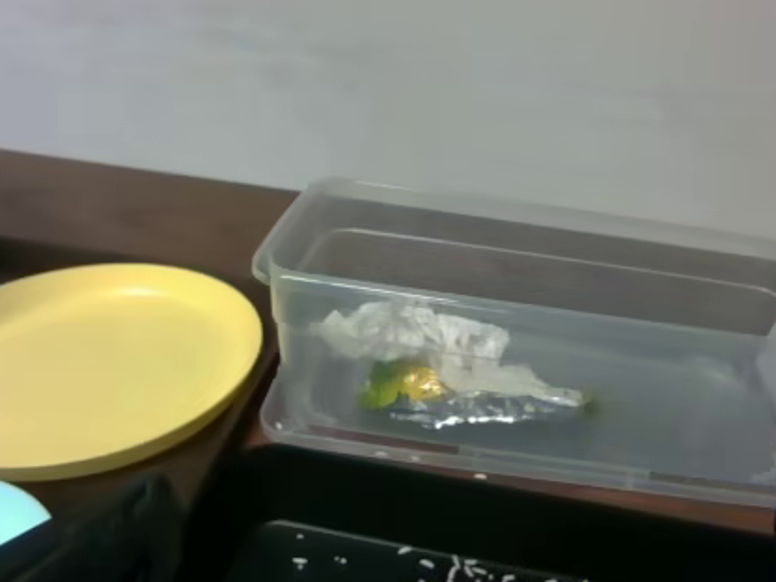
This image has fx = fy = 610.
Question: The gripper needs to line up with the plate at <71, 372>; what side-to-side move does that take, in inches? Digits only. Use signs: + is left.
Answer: 9

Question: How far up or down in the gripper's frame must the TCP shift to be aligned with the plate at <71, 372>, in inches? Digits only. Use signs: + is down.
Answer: 4

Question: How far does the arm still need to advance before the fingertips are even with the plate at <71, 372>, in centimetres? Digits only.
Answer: 22

